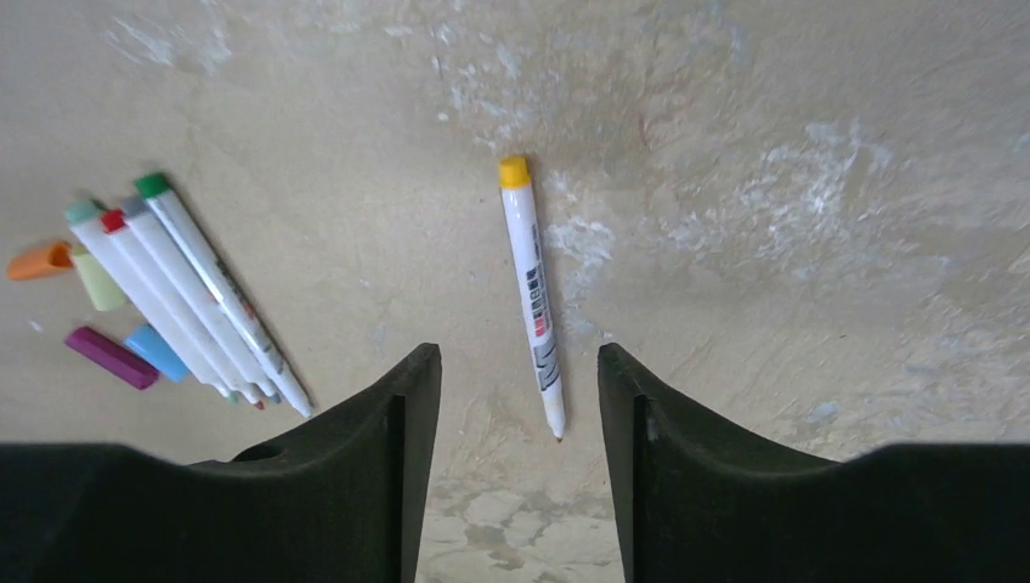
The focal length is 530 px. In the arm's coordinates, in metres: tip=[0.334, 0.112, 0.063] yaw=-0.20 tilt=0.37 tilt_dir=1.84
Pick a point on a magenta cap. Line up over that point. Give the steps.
Magenta cap: at (84, 340)
Where the gripper would land: (543, 272)
Offset right in the picture ≈ -0.223 m
Offset up in the picture ≈ -0.056 m
Picture right, in the arm's axes = (cos(yaw), sin(yaw)) = (cos(-0.20), sin(-0.20)) = (0.980, -0.199)
Picture up, in the arm's axes = (-sin(yaw), cos(yaw)) = (0.199, 0.980)
Move = offset right × picture right + offset up × picture up = -0.223 × (0.980, -0.199) + (-0.056) × (0.199, 0.980) = (-0.230, -0.011) m
New position = tip + move = (0.334, 0.112) + (-0.230, -0.011) = (0.104, 0.101) m
Length of the move = √((-0.230)² + (-0.011)²) = 0.230 m
Lined up before the move (within 0.02 m)? 0.230 ≥ 0.02, so no
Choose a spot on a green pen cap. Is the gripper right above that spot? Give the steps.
Green pen cap: at (152, 185)
Where the gripper would land: (543, 272)
Offset right in the picture ≈ -0.148 m
Offset up in the picture ≈ 0.026 m
Picture right, in the arm's axes = (cos(yaw), sin(yaw)) = (cos(-0.20), sin(-0.20)) = (0.980, -0.199)
Picture up, in the arm's axes = (-sin(yaw), cos(yaw)) = (0.199, 0.980)
Move = offset right × picture right + offset up × picture up = -0.148 × (0.980, -0.199) + 0.026 × (0.199, 0.980) = (-0.140, 0.055) m
New position = tip + move = (0.334, 0.112) + (-0.140, 0.055) = (0.194, 0.167) m
Length of the move = √((-0.140)² + 0.055²) = 0.150 m
Lined up (within 0.02 m)? 0.150 ≥ 0.02, so no
